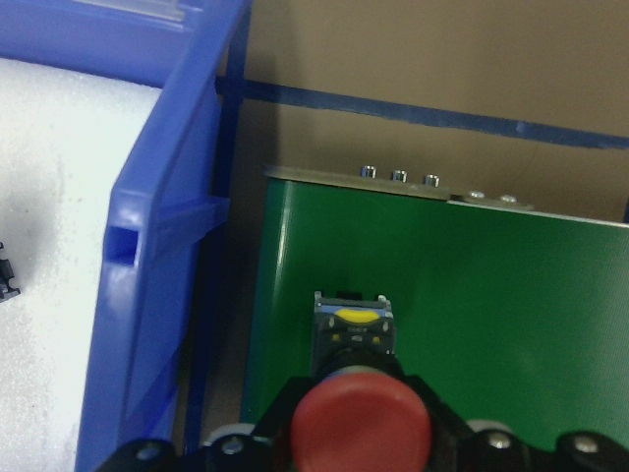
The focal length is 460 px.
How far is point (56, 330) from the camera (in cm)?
24.2
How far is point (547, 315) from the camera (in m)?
0.207
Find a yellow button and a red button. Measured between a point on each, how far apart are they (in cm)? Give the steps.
Yellow button: at (359, 317), depth ≈ 16.9 cm
Red button: at (364, 422), depth ≈ 12.1 cm
Difference in the image plane ≈ 2.0 cm
Depth difference = 16.9 - 12.1 = 4.8 cm
Total distance = sqrt(difference in the image plane^2 + depth difference^2) = sqrt(2.0^2 + 4.8^2) = 5.2 cm
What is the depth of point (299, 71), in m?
0.256
